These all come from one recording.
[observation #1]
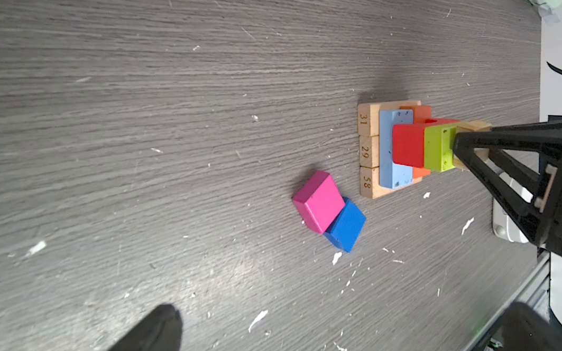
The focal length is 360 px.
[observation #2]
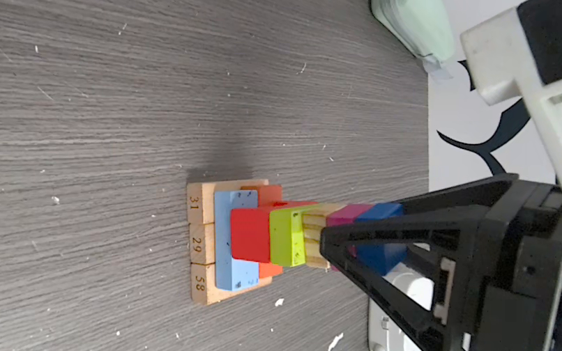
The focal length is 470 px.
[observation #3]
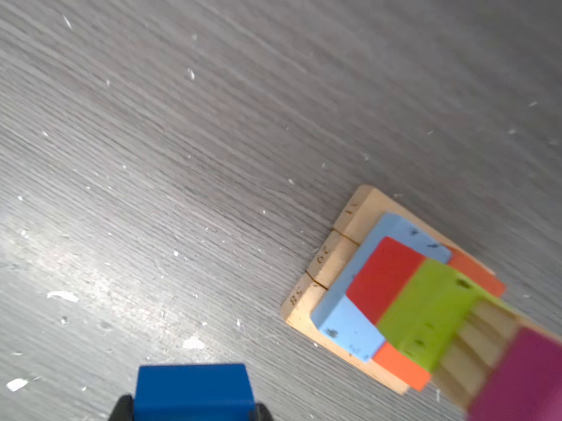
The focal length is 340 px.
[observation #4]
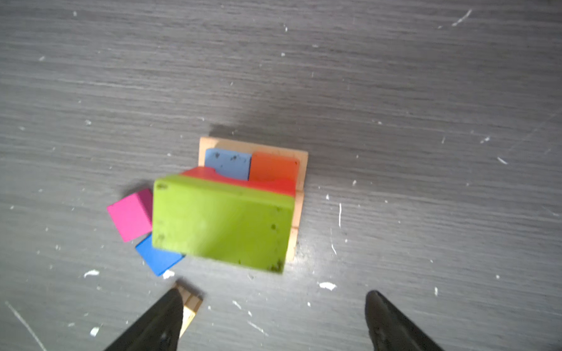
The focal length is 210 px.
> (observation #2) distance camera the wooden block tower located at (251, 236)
29.2 centimeters
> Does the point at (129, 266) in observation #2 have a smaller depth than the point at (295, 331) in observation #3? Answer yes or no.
no
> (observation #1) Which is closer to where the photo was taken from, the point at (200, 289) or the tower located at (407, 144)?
the point at (200, 289)
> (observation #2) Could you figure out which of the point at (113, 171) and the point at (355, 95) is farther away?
the point at (355, 95)
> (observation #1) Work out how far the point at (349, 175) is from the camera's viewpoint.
29.2 centimeters
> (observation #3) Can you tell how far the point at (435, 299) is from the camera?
11.5 centimeters
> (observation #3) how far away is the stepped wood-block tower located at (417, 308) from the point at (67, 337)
16.8 centimeters
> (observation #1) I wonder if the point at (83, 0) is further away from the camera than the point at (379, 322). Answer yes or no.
no
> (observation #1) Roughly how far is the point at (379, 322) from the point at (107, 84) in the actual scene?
29.4 centimeters
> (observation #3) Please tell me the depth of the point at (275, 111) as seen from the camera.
16.6 centimeters
